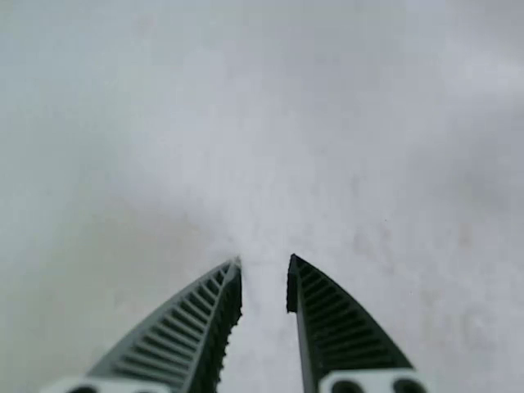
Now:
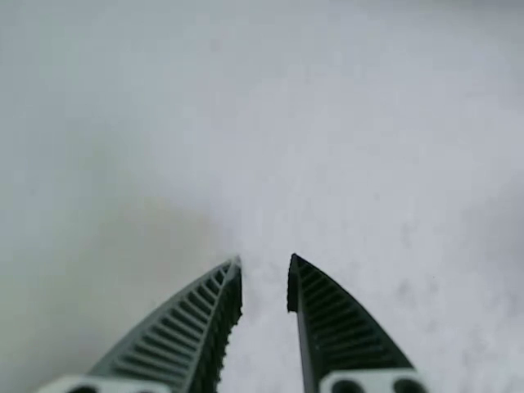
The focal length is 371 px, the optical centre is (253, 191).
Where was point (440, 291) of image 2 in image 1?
[401, 228]
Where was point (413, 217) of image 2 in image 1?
[368, 159]
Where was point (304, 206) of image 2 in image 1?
[259, 167]
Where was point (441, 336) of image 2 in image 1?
[407, 270]
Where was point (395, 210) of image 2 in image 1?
[350, 155]
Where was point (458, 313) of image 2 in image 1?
[421, 246]
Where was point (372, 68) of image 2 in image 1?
[312, 13]
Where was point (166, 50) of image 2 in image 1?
[99, 30]
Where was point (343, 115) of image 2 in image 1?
[288, 68]
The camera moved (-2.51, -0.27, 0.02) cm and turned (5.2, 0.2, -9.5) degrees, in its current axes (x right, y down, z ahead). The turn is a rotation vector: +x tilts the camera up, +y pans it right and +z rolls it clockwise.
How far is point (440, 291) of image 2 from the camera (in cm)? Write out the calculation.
Same point in image 1: (401, 228)
Lens distortion: small
With the camera's turn undone = (401, 228) rotated by (-5.2, -0.2, 9.5) degrees = (391, 287)
Parallax in x = 391 − 440 = -49 px
Pixels from centre = 391 − 253 = 138 px
Depth = (focal length × move right − pixels from centre × move ahead) / parallax = (371 × (-2.51) − 138 × 0.02) / (-49) = (-931.21 − 2.76) / (-49) = -933.97 / (-49) = 19.1 cm
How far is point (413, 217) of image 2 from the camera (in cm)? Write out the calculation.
Same point in image 1: (368, 159)
Lens distortion: small
With the camera's turn undone = (368, 159) rotated by (-5.2, -0.2, 9.5) degrees = (367, 212)
Parallax in x = 367 − 413 = -46 px
Pixels from centre = 367 − 253 = 114 px
Depth = (focal length × move right − pixels from centre × move ahead) / parallax = (371 × (-2.51) − 114 × 0.02) / (-46) = (-931.21 − 2.28) / (-46) = -933.49 / (-46) = 20.3 cm
